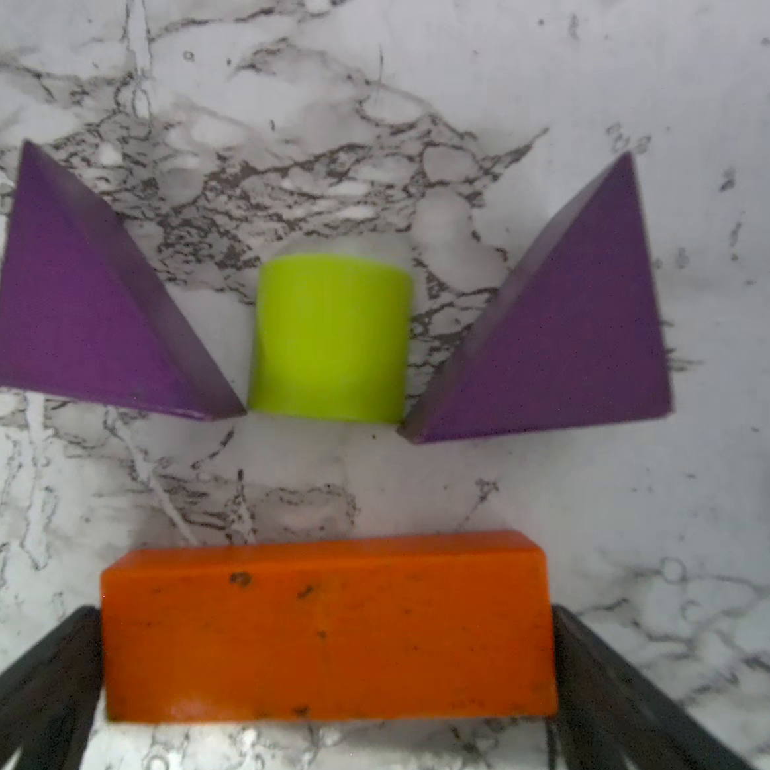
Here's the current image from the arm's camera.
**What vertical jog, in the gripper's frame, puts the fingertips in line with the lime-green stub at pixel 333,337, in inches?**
Move the gripper 2.3 inches up.

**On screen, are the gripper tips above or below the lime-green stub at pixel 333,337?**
In the photo, the gripper tips are below the lime-green stub at pixel 333,337.

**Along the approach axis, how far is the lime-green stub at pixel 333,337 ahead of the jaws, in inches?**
0.8 inches more.

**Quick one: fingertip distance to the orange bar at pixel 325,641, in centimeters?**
I'd put it at 1.1 centimeters.

